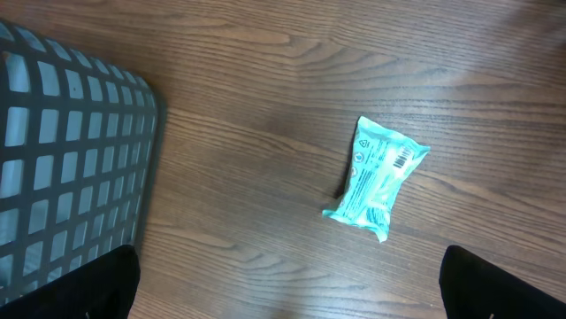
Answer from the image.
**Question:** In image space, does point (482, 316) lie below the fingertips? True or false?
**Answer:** True.

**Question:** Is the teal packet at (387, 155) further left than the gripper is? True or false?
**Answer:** False.

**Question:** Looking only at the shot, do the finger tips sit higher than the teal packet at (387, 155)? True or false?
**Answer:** False.

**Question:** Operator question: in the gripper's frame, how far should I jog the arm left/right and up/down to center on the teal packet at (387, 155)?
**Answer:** Right 11.8 centimetres; down 6.6 centimetres.

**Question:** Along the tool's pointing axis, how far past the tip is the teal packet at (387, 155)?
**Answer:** Roughly 22.5 centimetres.

